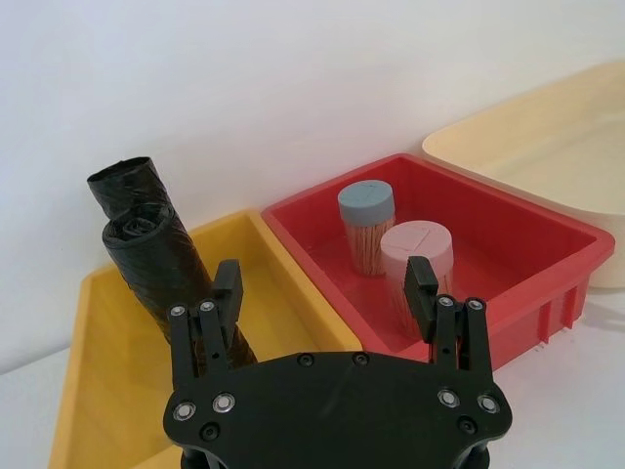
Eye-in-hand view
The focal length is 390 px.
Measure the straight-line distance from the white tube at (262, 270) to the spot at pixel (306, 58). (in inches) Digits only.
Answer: White tube not visible
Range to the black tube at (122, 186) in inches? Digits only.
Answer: 11.0
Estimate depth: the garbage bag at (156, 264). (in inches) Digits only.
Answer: 8.1
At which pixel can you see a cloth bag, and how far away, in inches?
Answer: Not found
